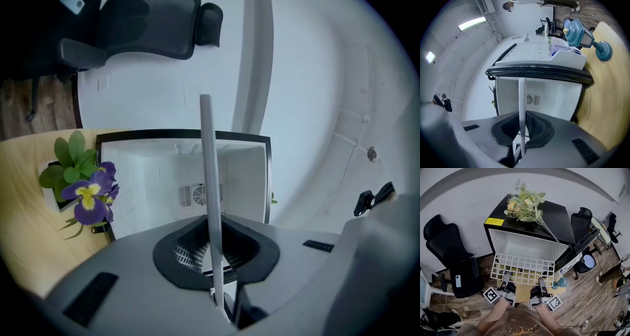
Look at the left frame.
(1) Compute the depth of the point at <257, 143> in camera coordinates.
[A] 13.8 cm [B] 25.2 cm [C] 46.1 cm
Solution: B
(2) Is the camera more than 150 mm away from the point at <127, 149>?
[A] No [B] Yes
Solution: B
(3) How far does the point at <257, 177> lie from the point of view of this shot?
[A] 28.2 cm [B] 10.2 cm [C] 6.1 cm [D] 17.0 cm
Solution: A
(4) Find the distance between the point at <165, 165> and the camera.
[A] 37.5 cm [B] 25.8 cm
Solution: A
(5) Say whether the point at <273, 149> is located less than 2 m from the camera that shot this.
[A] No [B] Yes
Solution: B
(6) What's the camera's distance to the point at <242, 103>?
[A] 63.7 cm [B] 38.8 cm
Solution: A
